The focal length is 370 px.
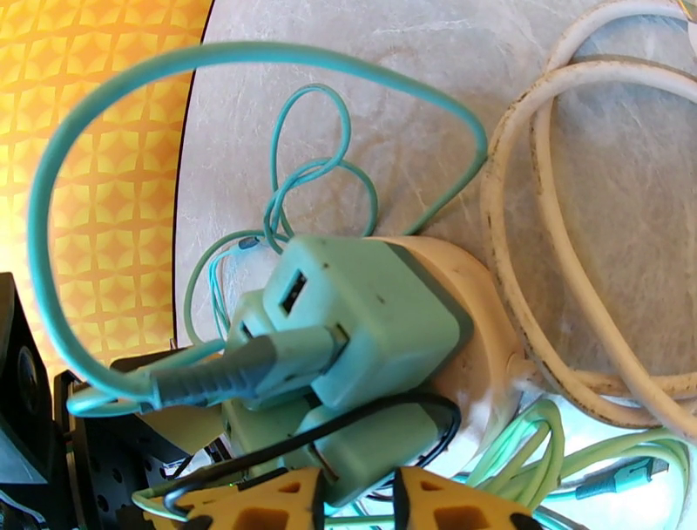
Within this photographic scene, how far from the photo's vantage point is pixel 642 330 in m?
0.087

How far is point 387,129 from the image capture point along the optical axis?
0.518 feet

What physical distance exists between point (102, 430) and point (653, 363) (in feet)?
0.668

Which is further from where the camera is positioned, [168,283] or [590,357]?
[168,283]

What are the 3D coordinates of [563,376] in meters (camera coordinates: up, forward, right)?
(-0.027, 0.094, 0.060)

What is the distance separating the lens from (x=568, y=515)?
10.6 cm

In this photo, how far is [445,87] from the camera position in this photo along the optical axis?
130 millimetres

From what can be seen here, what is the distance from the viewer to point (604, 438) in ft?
0.319

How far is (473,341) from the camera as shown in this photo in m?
0.106

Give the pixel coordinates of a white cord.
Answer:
(540, 219)

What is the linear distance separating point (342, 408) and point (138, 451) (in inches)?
4.58

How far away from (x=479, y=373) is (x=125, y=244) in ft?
1.792

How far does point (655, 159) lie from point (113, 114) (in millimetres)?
565

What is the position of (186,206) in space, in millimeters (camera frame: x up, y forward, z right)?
(100, 421, -224)

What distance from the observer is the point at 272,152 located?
230 millimetres

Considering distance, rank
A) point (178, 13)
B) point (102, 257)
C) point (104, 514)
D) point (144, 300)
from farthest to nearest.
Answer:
point (144, 300), point (102, 257), point (178, 13), point (104, 514)

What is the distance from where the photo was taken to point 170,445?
5.43 inches

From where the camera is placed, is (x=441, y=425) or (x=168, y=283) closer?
(x=441, y=425)
